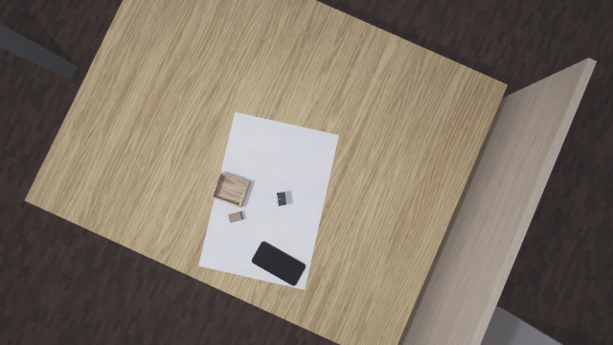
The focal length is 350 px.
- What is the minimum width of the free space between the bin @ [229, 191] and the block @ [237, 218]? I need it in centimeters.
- about 1 centimeter
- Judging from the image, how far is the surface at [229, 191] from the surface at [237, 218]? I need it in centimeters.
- about 8 centimeters
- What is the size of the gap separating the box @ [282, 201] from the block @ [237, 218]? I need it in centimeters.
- about 11 centimeters
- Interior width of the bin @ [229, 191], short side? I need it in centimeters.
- about 7 centimeters
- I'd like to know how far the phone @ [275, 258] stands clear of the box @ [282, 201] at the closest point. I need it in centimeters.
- about 11 centimeters
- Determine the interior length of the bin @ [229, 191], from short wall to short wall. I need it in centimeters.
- about 8 centimeters
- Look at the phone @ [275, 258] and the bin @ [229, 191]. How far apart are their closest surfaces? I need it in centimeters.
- about 11 centimeters
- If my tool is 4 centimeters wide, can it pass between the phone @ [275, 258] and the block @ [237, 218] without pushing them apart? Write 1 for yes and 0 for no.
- 1
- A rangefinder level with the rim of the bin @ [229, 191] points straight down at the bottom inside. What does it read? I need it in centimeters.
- about 4 centimeters
